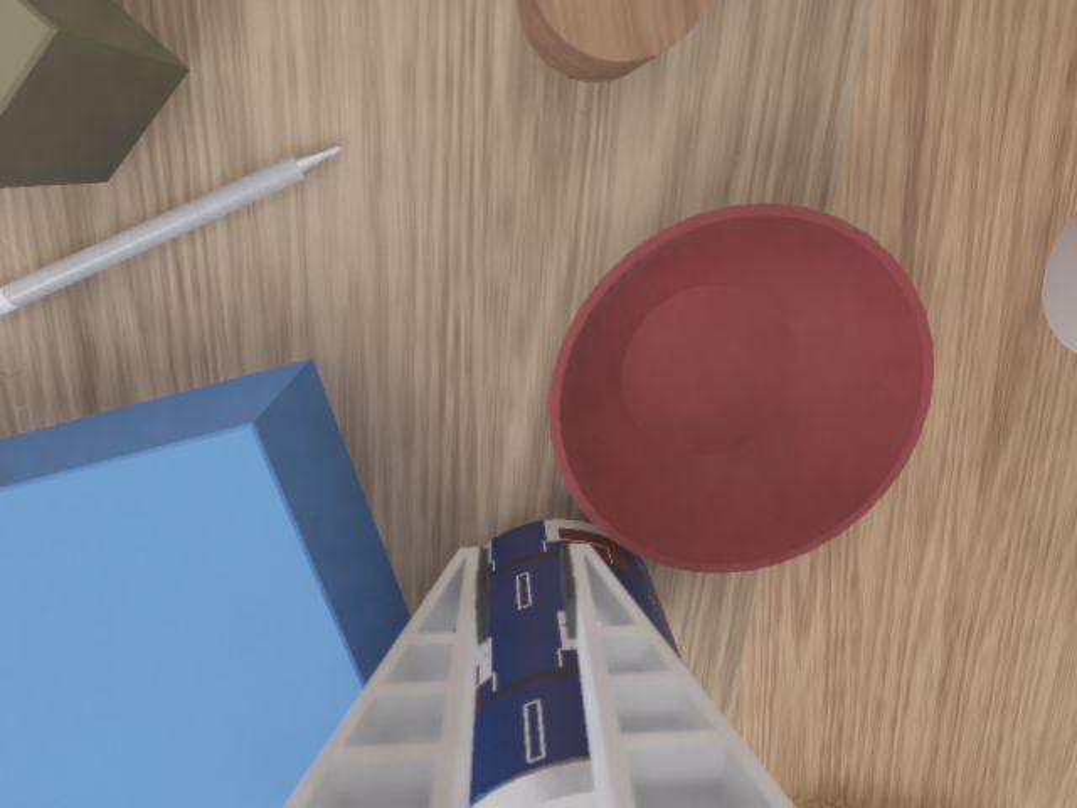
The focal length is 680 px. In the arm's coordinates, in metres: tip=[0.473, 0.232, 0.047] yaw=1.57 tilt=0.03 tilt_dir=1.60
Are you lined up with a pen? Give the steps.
Pen: at (162, 228)
Going straight down, the gripper lands at: (509, 380)
Error right in the picture ≈ -0.098 m
Error up in the picture ≈ 0.052 m
Picture right, in the arm's axes = (cos(yaw), sin(yaw)) = (cos(1.57), sin(1.57)) = (0.001, 1.000)
Picture up, in the arm's axes = (-sin(yaw), cos(yaw)) = (-1.000, 0.001)
Move = error right · picture right + error up · picture up = -0.098 · (0.001, 1.000) + 0.052 · (-1.000, 0.001) = (-0.052, -0.098) m
Target = tip + move = (0.473, 0.232) + (-0.052, -0.098) = (0.421, 0.134) m
Distance to move = √((-0.052)² + (-0.098)²) = 0.111 m
Lined up (within 0.02 m)? 0.111 ≥ 0.02, so no
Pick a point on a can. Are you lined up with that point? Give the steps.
Can: at (541, 669)
Going straight down, the gripper lands at: (509, 380)
Error right in the picture ≈ 0.004 m
Error up in the picture ≈ -0.051 m
Picture right, in the arm's axes = (cos(yaw), sin(yaw)) = (cos(1.57), sin(1.57)) = (0.001, 1.000)
Picture up, in the arm's axes = (-sin(yaw), cos(yaw)) = (-1.000, 0.001)
Move = error right · picture right + error up · picture up = 0.004 · (0.001, 1.000) + (-0.051) · (-1.000, 0.001) = (0.051, 0.004) m
Target = tip + move = (0.473, 0.232) + (0.051, 0.004) = (0.524, 0.236) m
Distance to move = √(0.051² + 0.004²) = 0.051 m
Lined up (within 0.02 m)? 0.051 ≥ 0.02, so no
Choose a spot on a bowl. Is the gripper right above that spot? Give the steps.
Bowl: at (741, 388)
Going straight down, the gripper lands at: (509, 380)
Error right in the picture ≈ 0.076 m
Error up in the picture ≈ -0.005 m
Picture right, in the arm's axes = (cos(yaw), sin(yaw)) = (cos(1.57), sin(1.57)) = (0.001, 1.000)
Picture up, in the arm's axes = (-sin(yaw), cos(yaw)) = (-1.000, 0.001)
Move = error right · picture right + error up · picture up = 0.076 · (0.001, 1.000) + (-0.005) · (-1.000, 0.001) = (0.005, 0.076) m
Target = tip + move = (0.473, 0.232) + (0.005, 0.076) = (0.478, 0.308) m
Distance to move = √(0.005² + 0.076²) = 0.076 m
Lined up (within 0.02 m)? 0.076 ≥ 0.02, so no
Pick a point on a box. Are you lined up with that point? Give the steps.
Box: at (185, 598)
Going straight down, the gripper lands at: (509, 380)
Error right in the picture ≈ -0.087 m
Error up in the picture ≈ -0.037 m
Picture right, in the arm's axes = (cos(yaw), sin(yaw)) = (cos(1.57), sin(1.57)) = (0.001, 1.000)
Picture up, in the arm's axes = (-sin(yaw), cos(yaw)) = (-1.000, 0.001)
Move = error right · picture right + error up · picture up = -0.087 · (0.001, 1.000) + (-0.037) · (-1.000, 0.001) = (0.037, -0.087) m
Target = tip + move = (0.473, 0.232) + (0.037, -0.087) = (0.510, 0.145) m
Distance to move = √(0.037² + (-0.087)²) = 0.095 m
Lined up (within 0.02 m)? 0.095 ≥ 0.02, so no
